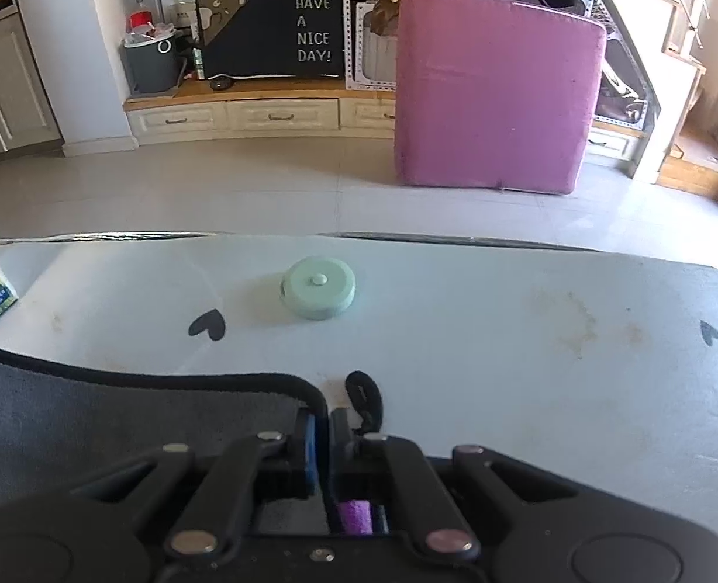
How far is the spot at pixel [682, 176] to the spot at pixel [162, 124] in cm? Digits only.
Answer:
257.1
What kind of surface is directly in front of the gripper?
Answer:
A pale tabletop with dark heart shapes
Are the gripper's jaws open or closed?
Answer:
Closed, or nearly so
Please report the distance between the lens and the round mint-green tape measure @ [318, 290]. Answer in cm. Digits only.
Answer:
30.0
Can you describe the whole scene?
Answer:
A black gripper reaches over a pale surface marked with dark hearts, where a round mint-green object sits near a dark grey cloth with a black edge. Beyond it is a shiny tiled floor with a large pink block-shaped object standing on it. At the back, a low wooden-topped bench with white drawers holds a dark bin and a black letter sign, with some wooden stairs off to the right.
For this image, determine the depth of the spot at pixel [482, 374]. Answer in cm. Digits only.
Answer:
27.3
